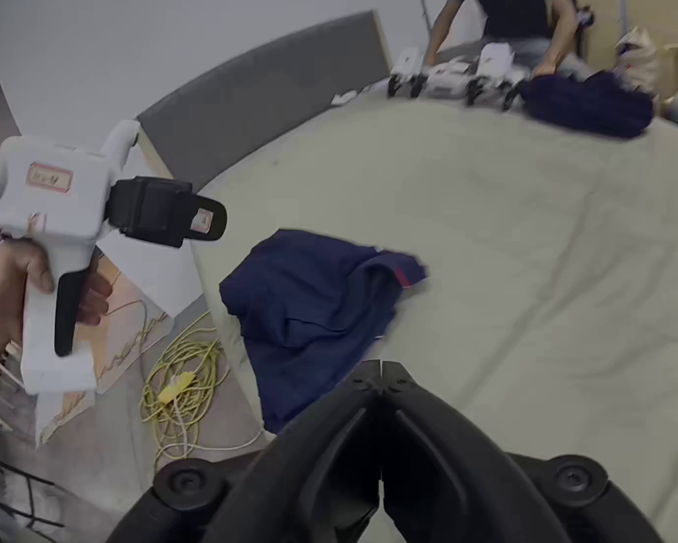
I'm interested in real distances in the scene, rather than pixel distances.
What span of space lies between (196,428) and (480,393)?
3.306 feet

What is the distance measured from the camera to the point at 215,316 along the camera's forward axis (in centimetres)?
48.8

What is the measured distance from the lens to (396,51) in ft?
3.88

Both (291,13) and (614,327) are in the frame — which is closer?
(614,327)

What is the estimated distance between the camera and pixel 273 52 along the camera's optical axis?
87.4 centimetres

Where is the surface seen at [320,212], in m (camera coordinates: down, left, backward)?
(-0.120, 0.039, -0.568)

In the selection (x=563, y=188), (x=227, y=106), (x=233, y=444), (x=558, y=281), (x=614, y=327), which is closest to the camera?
(x=614, y=327)

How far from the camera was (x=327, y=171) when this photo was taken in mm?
690

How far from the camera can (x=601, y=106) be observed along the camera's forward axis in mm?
402

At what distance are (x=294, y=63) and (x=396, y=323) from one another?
1.12m

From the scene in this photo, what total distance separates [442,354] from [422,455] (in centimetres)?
25.3

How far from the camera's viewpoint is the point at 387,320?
33.8 cm

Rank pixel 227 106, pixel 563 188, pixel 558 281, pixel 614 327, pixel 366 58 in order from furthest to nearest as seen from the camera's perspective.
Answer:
pixel 366 58 → pixel 227 106 → pixel 563 188 → pixel 558 281 → pixel 614 327

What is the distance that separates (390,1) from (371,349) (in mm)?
1641

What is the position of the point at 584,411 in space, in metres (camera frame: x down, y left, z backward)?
(0.150, -0.236, -0.185)

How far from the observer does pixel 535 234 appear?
336mm

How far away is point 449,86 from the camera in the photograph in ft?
2.46

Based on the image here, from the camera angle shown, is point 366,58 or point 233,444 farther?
point 366,58

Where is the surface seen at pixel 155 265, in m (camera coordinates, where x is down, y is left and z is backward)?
(-0.011, 0.859, -1.143)

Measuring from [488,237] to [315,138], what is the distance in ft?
2.44

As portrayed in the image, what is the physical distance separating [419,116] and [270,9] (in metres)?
0.80

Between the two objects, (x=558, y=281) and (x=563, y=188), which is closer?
(x=558, y=281)

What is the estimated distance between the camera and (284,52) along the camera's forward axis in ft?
2.94
